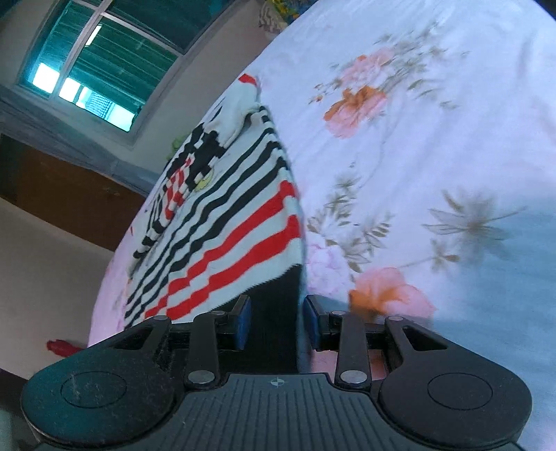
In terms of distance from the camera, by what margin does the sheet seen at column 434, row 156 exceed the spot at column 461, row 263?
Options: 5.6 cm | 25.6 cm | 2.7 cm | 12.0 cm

2.7 cm

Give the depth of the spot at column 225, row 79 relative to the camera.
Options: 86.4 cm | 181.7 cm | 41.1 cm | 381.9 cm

181.7 cm

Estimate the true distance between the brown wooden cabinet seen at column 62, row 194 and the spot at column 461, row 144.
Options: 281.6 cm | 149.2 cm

281.6 cm

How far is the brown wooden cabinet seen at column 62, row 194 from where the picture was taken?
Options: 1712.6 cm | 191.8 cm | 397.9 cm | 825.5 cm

191.8 cm

